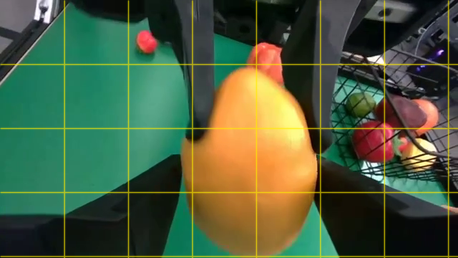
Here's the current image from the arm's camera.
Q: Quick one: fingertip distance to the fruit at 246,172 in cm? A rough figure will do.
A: 3 centimetres
